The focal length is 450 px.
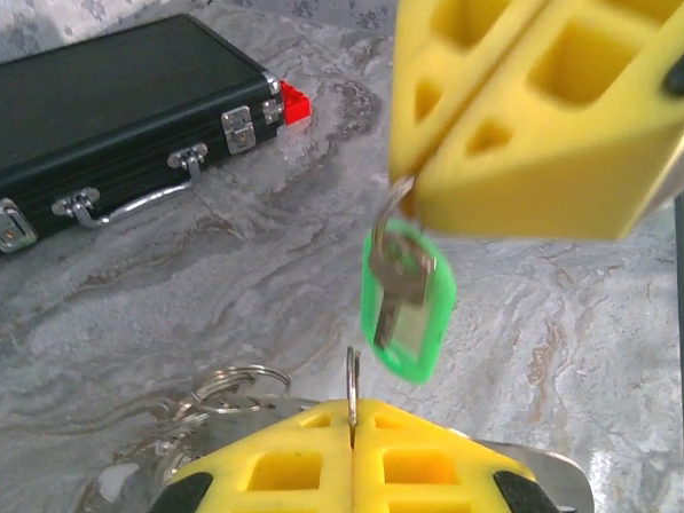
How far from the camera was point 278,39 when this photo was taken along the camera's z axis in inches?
23.63

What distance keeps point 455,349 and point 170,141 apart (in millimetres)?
278

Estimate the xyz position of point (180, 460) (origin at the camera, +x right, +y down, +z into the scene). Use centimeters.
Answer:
(-9.3, 11.8, 25.7)

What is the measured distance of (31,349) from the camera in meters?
0.304

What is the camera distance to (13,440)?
0.871 feet

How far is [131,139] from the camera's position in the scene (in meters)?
0.351

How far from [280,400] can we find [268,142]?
0.274 m

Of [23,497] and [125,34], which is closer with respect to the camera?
[23,497]

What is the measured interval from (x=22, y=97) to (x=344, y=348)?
351 mm

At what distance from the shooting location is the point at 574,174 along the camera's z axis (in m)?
0.061

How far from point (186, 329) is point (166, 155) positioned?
0.504 feet

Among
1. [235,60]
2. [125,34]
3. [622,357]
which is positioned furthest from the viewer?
[125,34]

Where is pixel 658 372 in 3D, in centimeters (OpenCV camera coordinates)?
(20.5, 7.5, 28.7)

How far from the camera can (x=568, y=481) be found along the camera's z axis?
24.0cm

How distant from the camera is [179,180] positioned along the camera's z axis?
397mm

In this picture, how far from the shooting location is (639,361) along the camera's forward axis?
292 millimetres

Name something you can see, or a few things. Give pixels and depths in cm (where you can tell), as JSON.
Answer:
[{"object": "green key", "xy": [407, 297], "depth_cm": 8.3}, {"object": "keyring", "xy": [352, 377]}]
